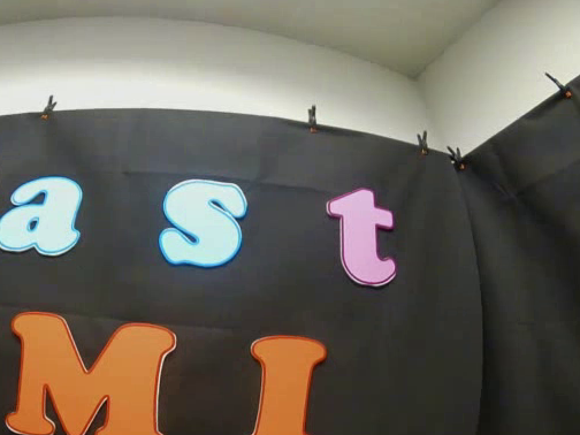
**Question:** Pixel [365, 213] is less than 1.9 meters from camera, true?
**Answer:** yes

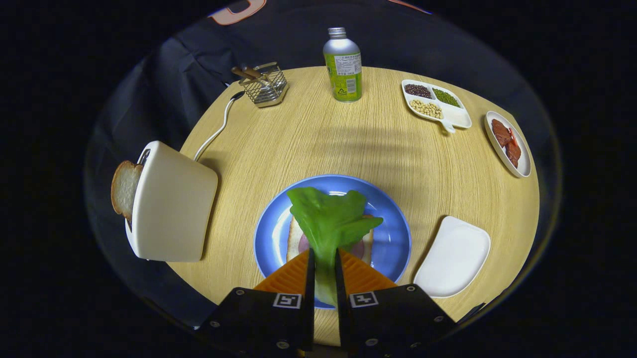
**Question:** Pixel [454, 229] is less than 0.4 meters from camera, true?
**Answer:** yes

